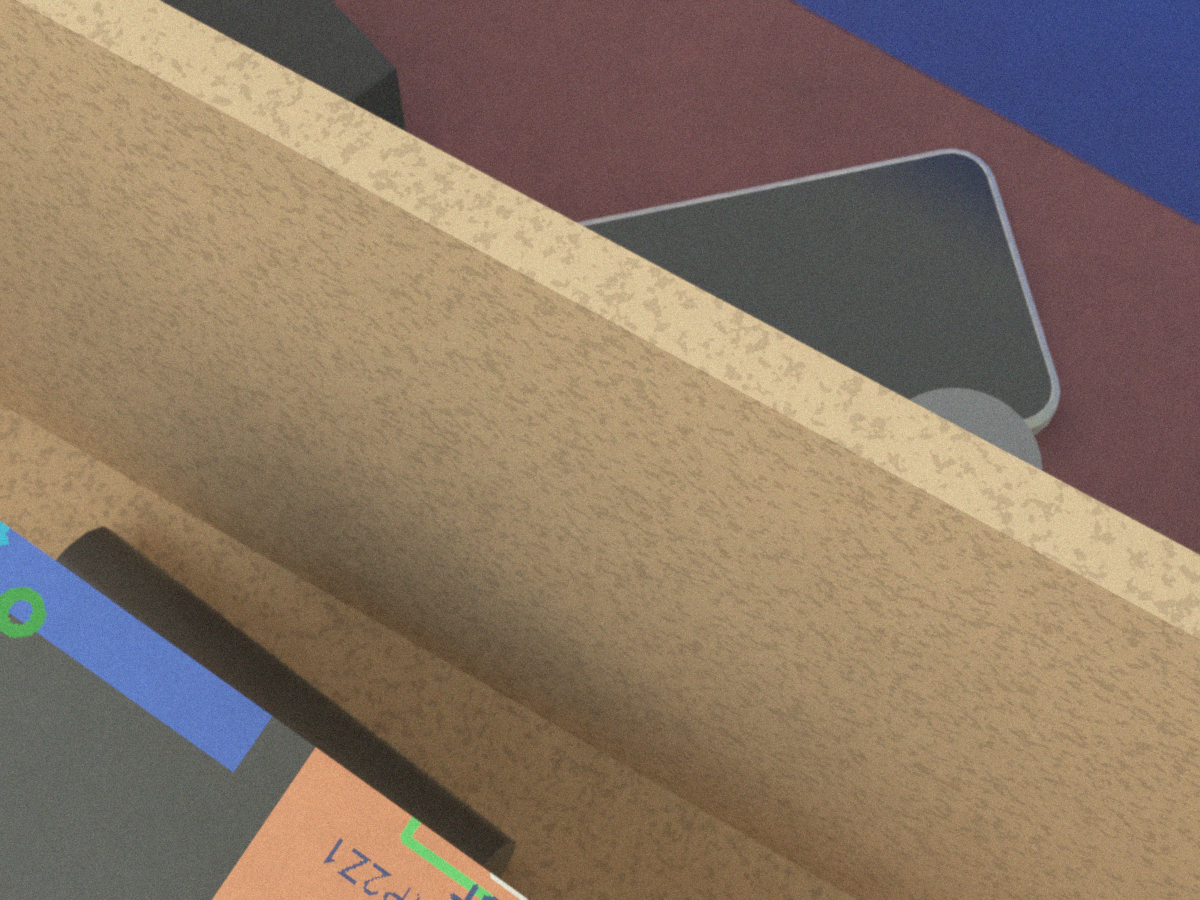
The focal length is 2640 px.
Operator: Work out how far point (220, 343) is from the camera's viewpoint.
1: 212.7 cm 2: 21.4 cm 3: 45.9 cm 4: 98.9 cm
Robot: 3
Operator: Does point (82, 596) lie farther from the camera than point (1098, 497)?
1: No 2: Yes
Robot: 1
Operator: Is point (332, 515) nearer to the camera than point (1123, 624), or the other way round?
1: point (1123, 624) 2: point (332, 515)
Robot: 1
